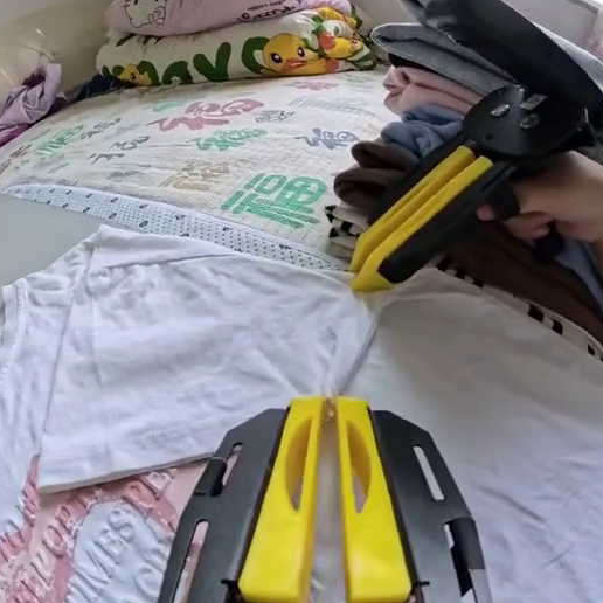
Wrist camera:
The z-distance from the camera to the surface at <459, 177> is 0.182 metres.
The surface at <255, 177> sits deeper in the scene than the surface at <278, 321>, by 0.168 metres.
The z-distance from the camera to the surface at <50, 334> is 0.234 metres.
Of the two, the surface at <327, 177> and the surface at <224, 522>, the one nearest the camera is the surface at <224, 522>.
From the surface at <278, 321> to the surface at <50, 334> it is 0.197 metres.
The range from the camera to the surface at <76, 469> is 0.156 metres.
